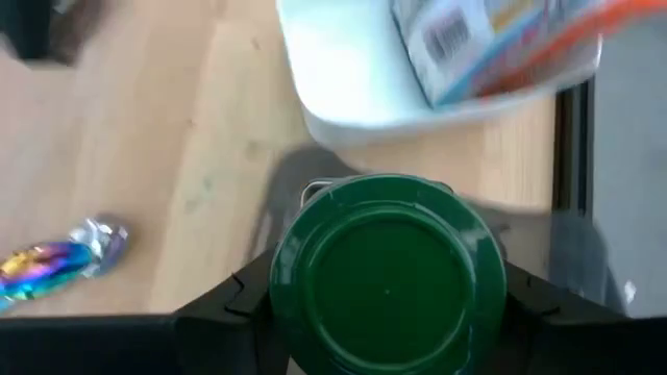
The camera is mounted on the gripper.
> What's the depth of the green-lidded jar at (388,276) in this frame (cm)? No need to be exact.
6 cm
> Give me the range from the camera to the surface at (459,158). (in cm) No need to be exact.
28 cm
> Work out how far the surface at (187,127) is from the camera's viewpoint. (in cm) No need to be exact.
26 cm
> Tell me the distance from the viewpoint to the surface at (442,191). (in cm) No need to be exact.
7 cm
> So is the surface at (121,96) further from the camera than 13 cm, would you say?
yes
